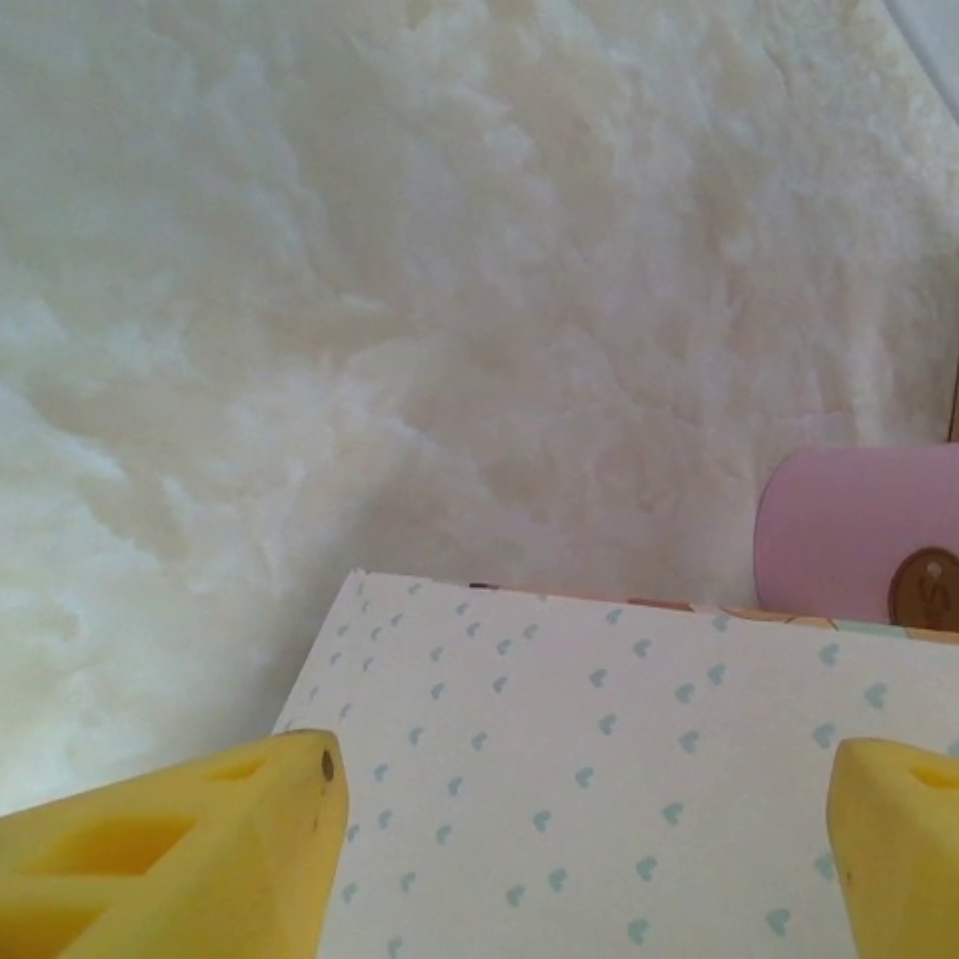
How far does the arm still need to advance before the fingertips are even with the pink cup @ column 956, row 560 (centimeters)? Approximately 19.1 cm
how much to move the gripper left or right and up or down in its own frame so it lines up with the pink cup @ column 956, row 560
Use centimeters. 14.2 cm right; 8.6 cm down
